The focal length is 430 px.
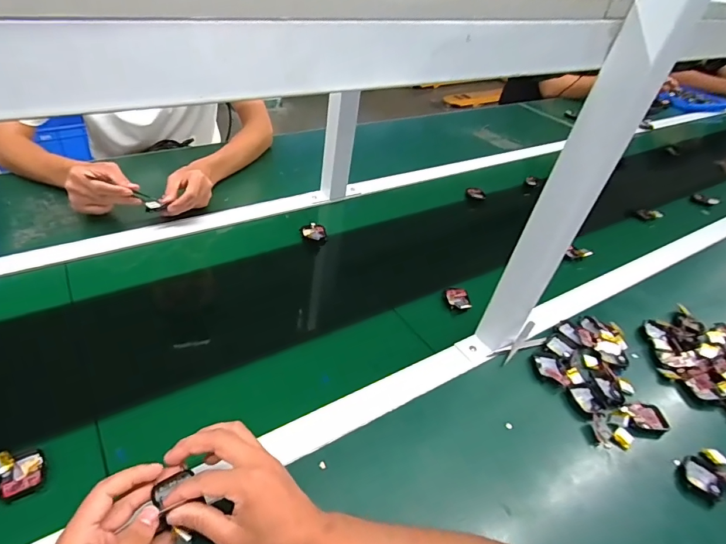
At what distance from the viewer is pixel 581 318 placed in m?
0.66

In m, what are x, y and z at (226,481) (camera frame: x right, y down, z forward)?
(-0.109, 0.166, 0.330)

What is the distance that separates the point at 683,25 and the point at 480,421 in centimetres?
41.5

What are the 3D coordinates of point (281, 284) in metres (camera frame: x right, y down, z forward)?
(-0.250, 0.038, 1.283)

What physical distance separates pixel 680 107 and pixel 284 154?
4.536ft

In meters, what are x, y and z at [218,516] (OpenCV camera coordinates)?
(-0.117, 0.196, 0.333)

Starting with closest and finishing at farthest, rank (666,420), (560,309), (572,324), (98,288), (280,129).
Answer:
(666,420) → (572,324) → (98,288) → (560,309) → (280,129)

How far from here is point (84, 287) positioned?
27.83 inches

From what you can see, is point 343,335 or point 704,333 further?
point 704,333

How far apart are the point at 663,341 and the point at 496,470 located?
0.34 meters

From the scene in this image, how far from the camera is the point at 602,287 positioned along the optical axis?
1.40 meters

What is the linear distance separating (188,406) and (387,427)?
0.22 m

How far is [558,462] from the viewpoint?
0.49 meters

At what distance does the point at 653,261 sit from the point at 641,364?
0.78m

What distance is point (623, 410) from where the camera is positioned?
21.34 inches

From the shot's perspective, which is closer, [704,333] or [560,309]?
[704,333]

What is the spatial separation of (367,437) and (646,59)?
0.43 meters

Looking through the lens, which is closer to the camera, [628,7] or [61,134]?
[628,7]

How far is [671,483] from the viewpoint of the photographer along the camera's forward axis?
0.49 metres

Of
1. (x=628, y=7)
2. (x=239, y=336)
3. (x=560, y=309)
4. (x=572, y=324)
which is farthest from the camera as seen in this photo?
(x=560, y=309)

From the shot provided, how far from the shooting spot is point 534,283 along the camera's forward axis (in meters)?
0.54

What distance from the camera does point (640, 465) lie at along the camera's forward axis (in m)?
0.49

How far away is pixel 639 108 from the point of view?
41.0 centimetres
